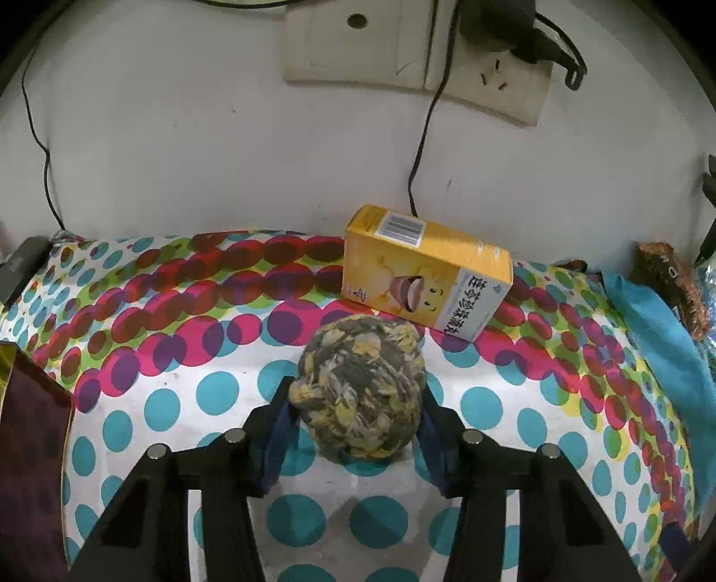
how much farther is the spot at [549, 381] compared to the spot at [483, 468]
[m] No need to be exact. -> 0.08 metres
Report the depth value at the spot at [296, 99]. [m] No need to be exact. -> 0.13 metres
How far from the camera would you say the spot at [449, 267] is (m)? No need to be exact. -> 0.12 metres
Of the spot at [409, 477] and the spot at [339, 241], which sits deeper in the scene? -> the spot at [339, 241]
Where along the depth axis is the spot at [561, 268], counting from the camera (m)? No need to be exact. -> 0.22 metres
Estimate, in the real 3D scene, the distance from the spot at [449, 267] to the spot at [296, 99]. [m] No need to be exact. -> 0.14 metres
